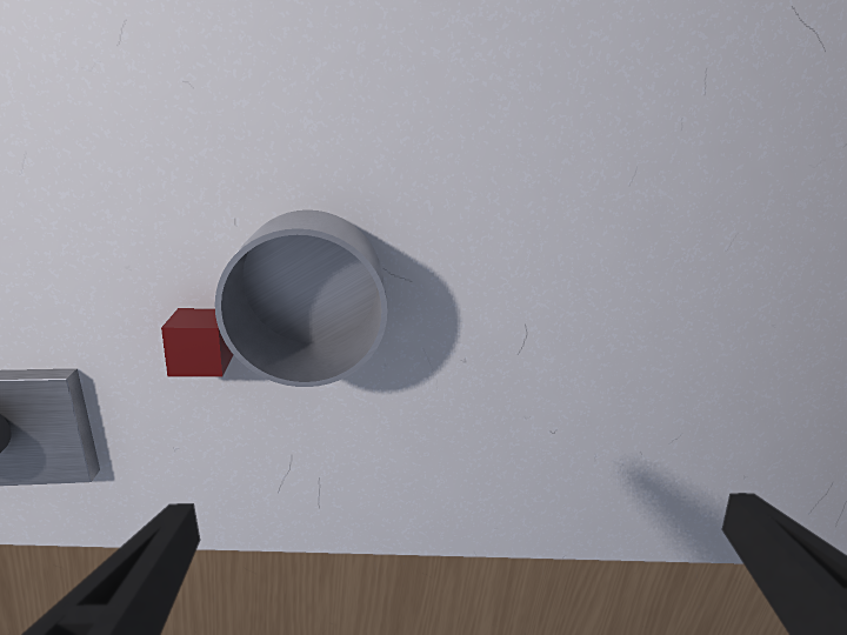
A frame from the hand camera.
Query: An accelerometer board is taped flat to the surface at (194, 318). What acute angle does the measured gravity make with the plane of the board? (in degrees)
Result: 0°
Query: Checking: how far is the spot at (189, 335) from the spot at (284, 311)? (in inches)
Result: 2 inches
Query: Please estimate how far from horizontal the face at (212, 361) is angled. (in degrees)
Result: 0°
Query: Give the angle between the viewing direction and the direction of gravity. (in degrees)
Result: 22°
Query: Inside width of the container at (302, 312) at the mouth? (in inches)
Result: 3 inches
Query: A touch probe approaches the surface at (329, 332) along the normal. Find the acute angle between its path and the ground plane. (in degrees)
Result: 90°
